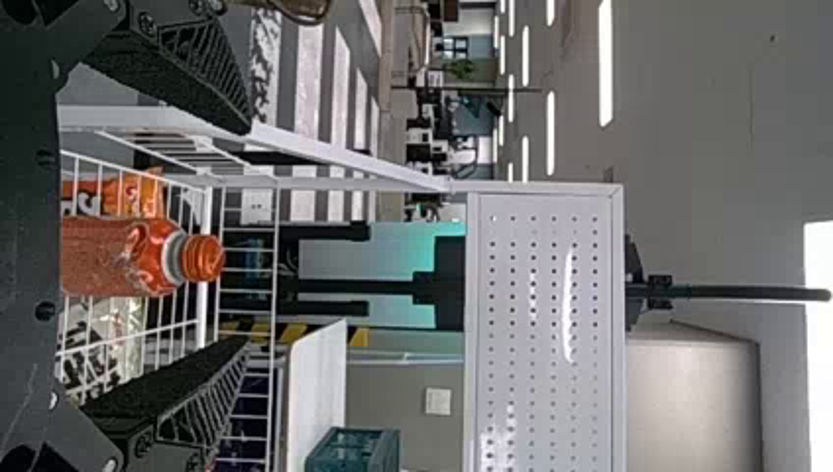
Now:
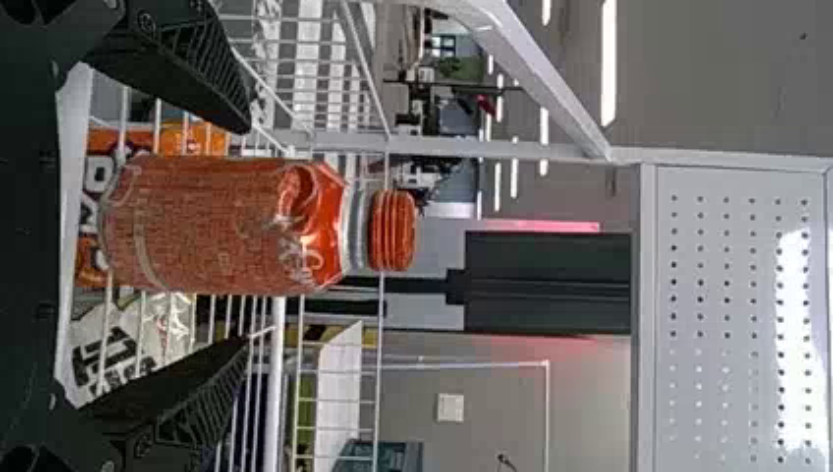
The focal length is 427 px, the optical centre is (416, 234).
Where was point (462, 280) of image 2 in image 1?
[428, 281]
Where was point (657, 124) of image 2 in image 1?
[649, 124]
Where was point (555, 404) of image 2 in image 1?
hidden
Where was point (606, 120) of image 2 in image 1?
[605, 119]
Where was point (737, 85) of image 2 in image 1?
[719, 85]
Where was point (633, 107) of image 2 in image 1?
[629, 105]
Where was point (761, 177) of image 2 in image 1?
[561, 201]
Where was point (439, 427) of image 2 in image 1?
[426, 419]
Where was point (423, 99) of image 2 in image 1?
[433, 103]
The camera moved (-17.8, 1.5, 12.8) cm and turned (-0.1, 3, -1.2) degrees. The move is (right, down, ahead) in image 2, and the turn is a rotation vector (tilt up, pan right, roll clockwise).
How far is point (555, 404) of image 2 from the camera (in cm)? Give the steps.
Same point in image 1: hidden, so can't triangulate
Depth by eye ≈ 197.1 cm
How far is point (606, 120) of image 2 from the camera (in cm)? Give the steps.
Same point in image 1: (605, 119)
Lens distortion: small
Corrected for the turn = (605, 119) rotated by (0.1, -3, 1.2) degrees = (581, 124)
Disparity in x = 581 - 606 = -25 px
Pixels from centre = 581 - 416 = 165 px
Depth = (focal length · move right - pixels from centre · move ahead) / disparity = (427 · (-17.8) - 165 · 12.8) / (-25) = (-7600.6 - 2112) / (-25) = -9712.6 / (-25) = 388.5 cm
